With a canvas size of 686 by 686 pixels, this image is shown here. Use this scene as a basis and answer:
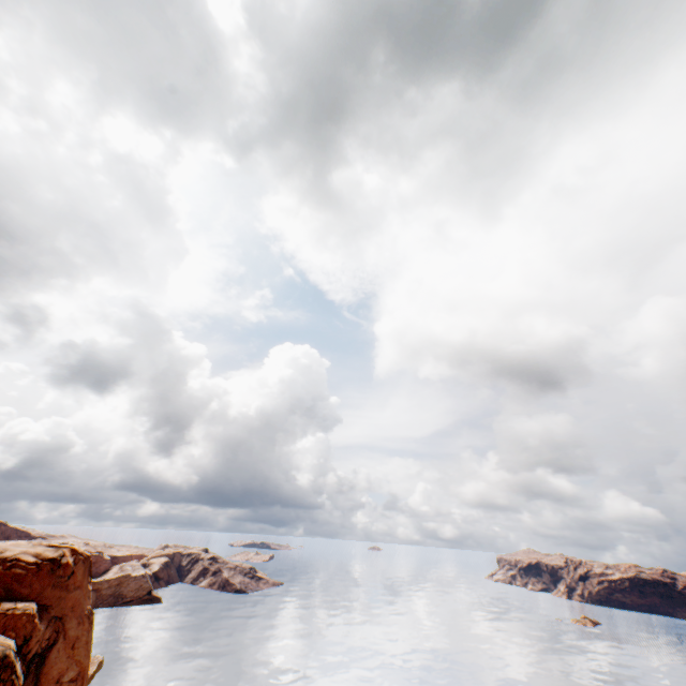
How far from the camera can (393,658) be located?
69.1 metres

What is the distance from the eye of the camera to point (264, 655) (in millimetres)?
66375

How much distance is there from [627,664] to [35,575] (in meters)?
112

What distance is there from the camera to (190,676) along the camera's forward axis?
184 feet

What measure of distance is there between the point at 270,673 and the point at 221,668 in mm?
8782

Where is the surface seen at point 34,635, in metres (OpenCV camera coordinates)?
(-28.75, 27.25, 32.00)

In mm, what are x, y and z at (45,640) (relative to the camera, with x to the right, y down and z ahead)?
(-29105, 29105, 33562)

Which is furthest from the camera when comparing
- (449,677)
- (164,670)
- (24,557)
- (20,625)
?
(449,677)

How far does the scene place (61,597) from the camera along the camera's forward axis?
37188 mm

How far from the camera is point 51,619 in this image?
3503cm

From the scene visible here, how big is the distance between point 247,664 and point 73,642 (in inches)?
1475

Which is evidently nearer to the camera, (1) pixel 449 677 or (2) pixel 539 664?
(1) pixel 449 677

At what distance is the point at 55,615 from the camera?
35656mm

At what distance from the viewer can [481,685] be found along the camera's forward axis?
59938 millimetres

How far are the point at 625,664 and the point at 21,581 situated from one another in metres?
112

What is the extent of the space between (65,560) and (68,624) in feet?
21.0

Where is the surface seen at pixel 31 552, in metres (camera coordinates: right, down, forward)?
(-33.99, 22.87, 37.44)

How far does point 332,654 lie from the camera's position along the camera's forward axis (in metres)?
69.1

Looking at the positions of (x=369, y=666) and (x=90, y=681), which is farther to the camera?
(x=369, y=666)

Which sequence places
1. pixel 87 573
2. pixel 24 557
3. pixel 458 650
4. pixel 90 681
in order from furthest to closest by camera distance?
pixel 458 650 > pixel 90 681 > pixel 87 573 > pixel 24 557

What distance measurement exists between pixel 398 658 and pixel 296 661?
20.8 m

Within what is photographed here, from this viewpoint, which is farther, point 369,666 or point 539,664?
point 539,664

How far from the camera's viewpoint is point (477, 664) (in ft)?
227
